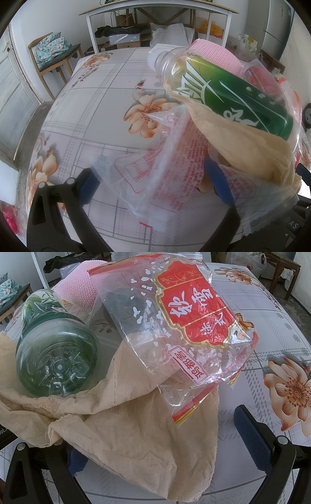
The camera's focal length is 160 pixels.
The distance between the lens and the red label near (191, 312) is 10.4 centimetres.
Out of the stool near (282, 265) and the point at (253, 405), closest to the camera is the point at (253, 405).
The depth of the point at (172, 401) is 10.0 centimetres.
As the crow flies, the red label near (191, 312) to the point at (191, 280) is 2.9 centimetres.
As the crow flies, the stool near (282, 265) to the beige paper near (141, 438) is 164.4 centimetres.
Measured from the camera, the point at (227, 397) is 12.7 centimetres away.
The photo places the beige paper near (141, 438) at a depth of 10.5 centimetres.
